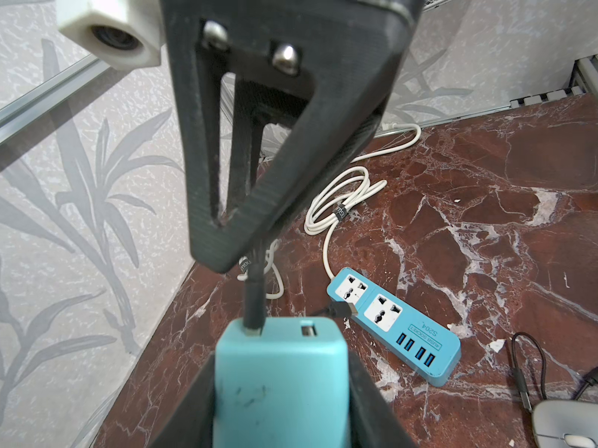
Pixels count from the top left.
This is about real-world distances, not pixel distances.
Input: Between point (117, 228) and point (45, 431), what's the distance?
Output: 13.1 inches
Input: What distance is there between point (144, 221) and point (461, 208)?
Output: 23.7 inches
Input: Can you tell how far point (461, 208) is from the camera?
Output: 15.5 inches
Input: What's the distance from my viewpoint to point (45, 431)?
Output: 15.3 inches
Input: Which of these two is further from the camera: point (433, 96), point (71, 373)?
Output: point (433, 96)
